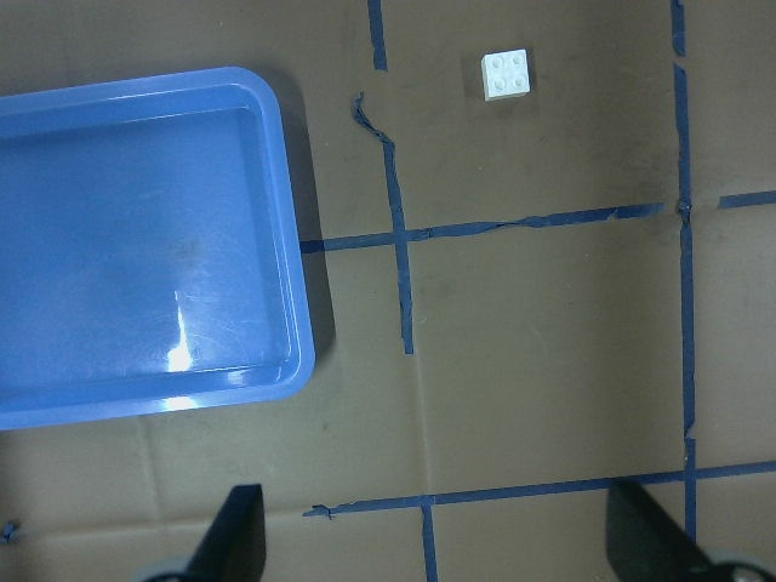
<question>Which side would I find the white block on relative to my fingers, left or right?</question>
<answer>right</answer>
<question>what's the forward distance to the white block from the fingertips along the approach axis
[centimeters]</question>
<answer>29.7</answer>
<question>Homework: in the wrist camera image, how far above or below the gripper axis is the white block, in centimeters? Positive means up.</question>
<answer>19.6</answer>
